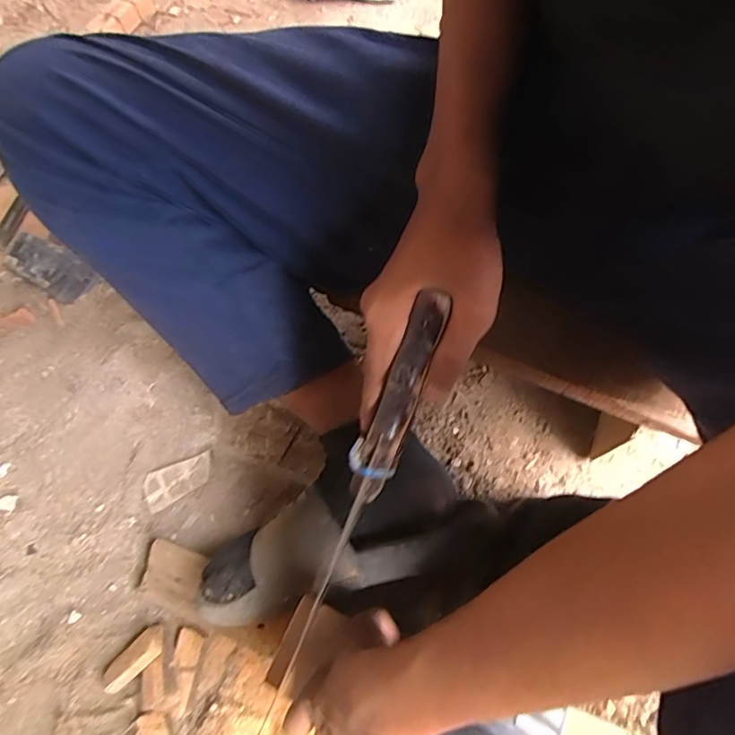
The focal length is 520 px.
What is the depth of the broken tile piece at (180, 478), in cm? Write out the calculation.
Edges: (143, 498), (211, 463)
Actual span ~ 8.4 cm
Span in the image = sqrt((211 - 143)**2 + (498 - 463)**2) = 76 px
Depth = focal length * actual span / span in the image = 520 * 8.4 / 76 = 57.5 cm
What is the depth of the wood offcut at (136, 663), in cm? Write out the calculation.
Edges: (103, 689), (163, 630)
Actual span ~ 7.9 cm
Span in the image = sqrt((163 - 103)**2 + (689 - 630)**2) = 84 px
Depth = focal length * actual span / span in the image = 520 * 7.9 / 84 = 48.9 cm
